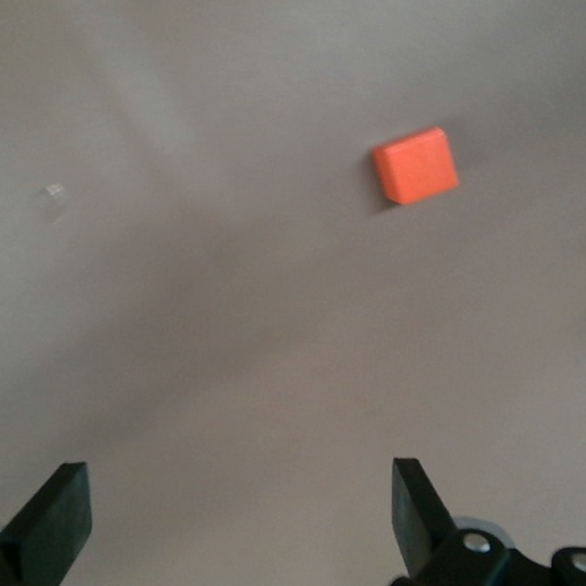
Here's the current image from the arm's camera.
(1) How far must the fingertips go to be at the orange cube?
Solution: About 0.315 m.
